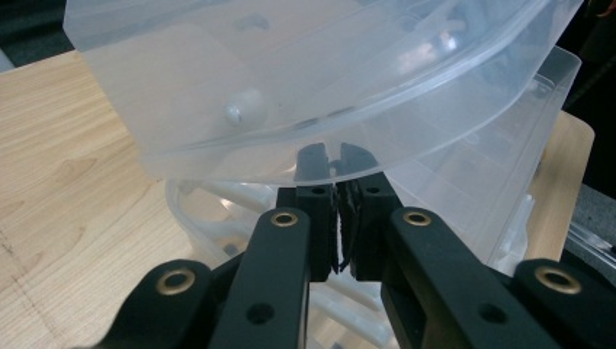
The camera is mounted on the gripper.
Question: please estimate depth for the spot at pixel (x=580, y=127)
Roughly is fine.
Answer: 480 mm

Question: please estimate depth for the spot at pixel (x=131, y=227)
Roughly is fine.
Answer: 277 mm

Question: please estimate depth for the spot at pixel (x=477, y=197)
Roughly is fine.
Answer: 361 mm

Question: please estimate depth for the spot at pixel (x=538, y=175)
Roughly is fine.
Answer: 399 mm

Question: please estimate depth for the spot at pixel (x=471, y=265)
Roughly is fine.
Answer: 61 mm

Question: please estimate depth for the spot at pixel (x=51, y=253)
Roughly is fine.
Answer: 254 mm

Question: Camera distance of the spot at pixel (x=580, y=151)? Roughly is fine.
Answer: 442 mm

